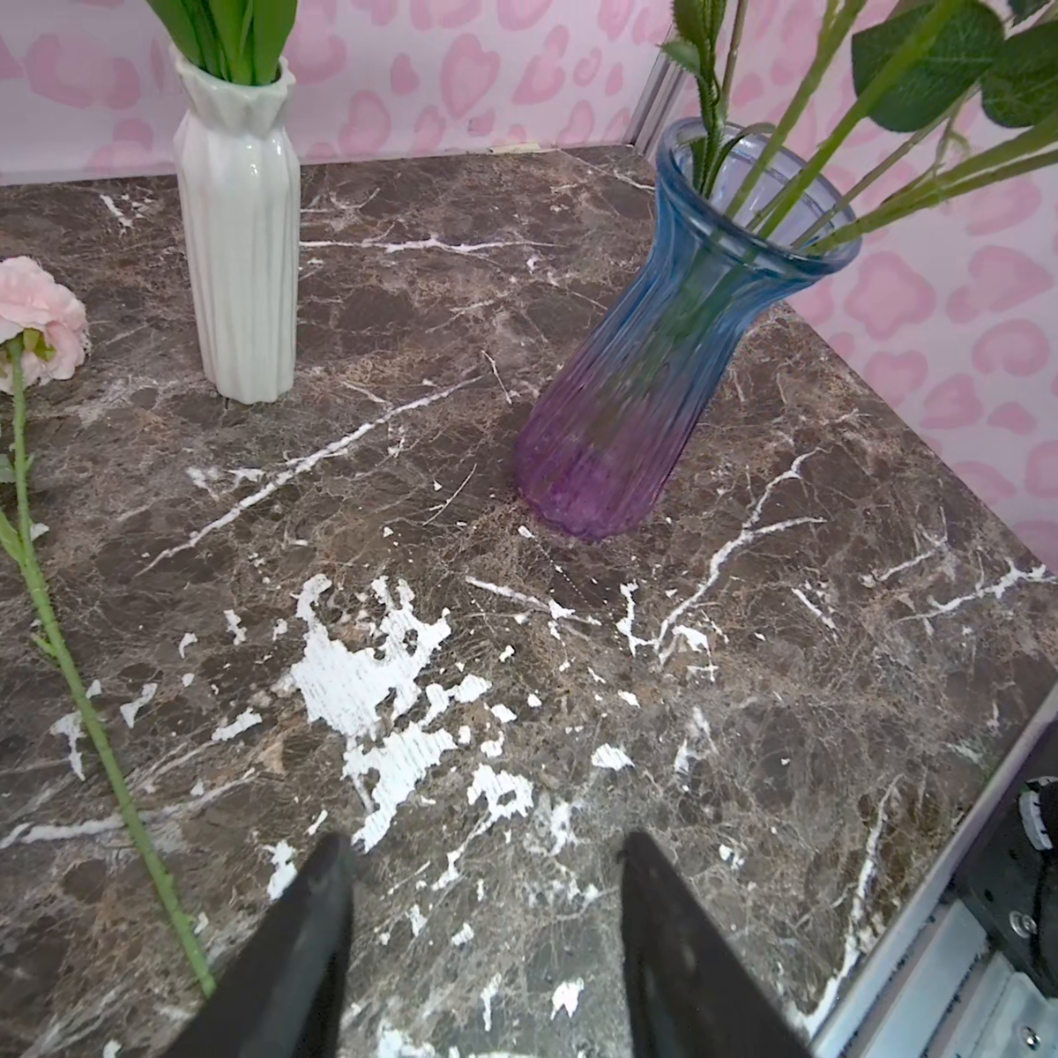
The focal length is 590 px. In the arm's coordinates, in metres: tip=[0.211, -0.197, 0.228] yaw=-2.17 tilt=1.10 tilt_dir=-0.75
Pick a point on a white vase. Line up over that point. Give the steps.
White vase: at (237, 167)
Going straight down, the gripper lands at: (350, 932)
Error right in the image ≈ -0.104 m
Error up in the image ≈ 0.279 m
Image right, in the arm's axes = (cos(yaw), sin(yaw)) = (cos(-2.17), sin(-2.17)) = (-0.564, -0.826)
Image up, in the arm's axes = (-sin(yaw), cos(yaw)) = (0.826, -0.564)
Move = error right · image right + error up · image up = -0.104 · (-0.564, -0.826) + 0.279 · (0.826, -0.564) = (0.289, -0.071) m
New position = tip + move = (0.211, -0.197) + (0.289, -0.071) = (0.500, -0.268) m
Length of the move = √(0.289² + (-0.071)²) = 0.298 m
Lined up already (within 0.02 m)? 0.298 ≥ 0.02, so no
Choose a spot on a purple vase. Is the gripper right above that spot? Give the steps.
Purple vase: at (614, 416)
Going straight down, the gripper lands at: (350, 932)
Error right in the image ≈ 0.108 m
Error up in the image ≈ 0.228 m
Image right, in the arm's axes = (cos(yaw), sin(yaw)) = (cos(-2.17), sin(-2.17)) = (-0.564, -0.826)
Image up, in the arm's axes = (-sin(yaw), cos(yaw)) = (0.826, -0.564)
Move = error right · image right + error up · image up = 0.108 · (-0.564, -0.826) + 0.228 · (0.826, -0.564) = (0.127, -0.218) m
New position = tip + move = (0.211, -0.197) + (0.127, -0.218) = (0.338, -0.415) m
Length of the move = √(0.127² + (-0.218)²) = 0.252 m
Lined up (within 0.02 m)? 0.252 ≥ 0.02, so no
